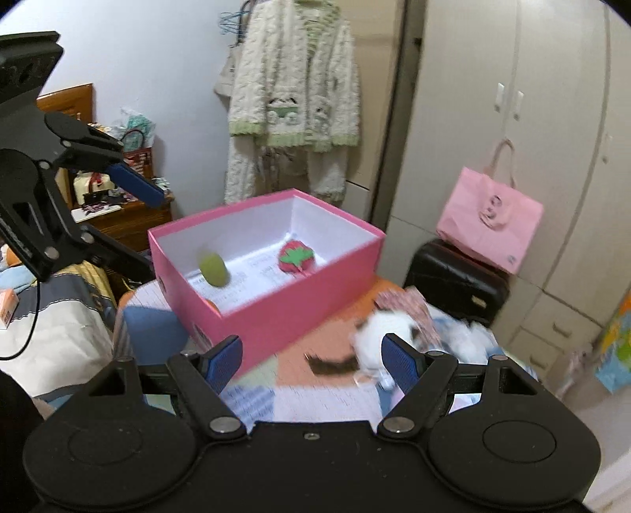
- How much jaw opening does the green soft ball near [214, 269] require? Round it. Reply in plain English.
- In reality, the green soft ball near [214, 269] is 4 cm wide.
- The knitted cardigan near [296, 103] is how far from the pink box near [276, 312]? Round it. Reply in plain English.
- The vector from the pink box near [276, 312] to the knitted cardigan near [296, 103] has a length of 93 cm.
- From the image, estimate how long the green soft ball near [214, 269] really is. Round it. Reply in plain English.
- Along its longest axis, the green soft ball near [214, 269] measures 6 cm.
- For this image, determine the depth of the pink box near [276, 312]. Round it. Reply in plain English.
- In this image, the depth of the pink box near [276, 312] is roughly 32 cm.
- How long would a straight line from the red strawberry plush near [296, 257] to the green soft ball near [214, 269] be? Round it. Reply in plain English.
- As the crow flies, the red strawberry plush near [296, 257] to the green soft ball near [214, 269] is 14 cm.
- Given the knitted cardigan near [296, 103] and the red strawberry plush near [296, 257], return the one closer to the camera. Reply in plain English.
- In this photo, of the knitted cardigan near [296, 103] and the red strawberry plush near [296, 257], the one closer to the camera is the red strawberry plush.
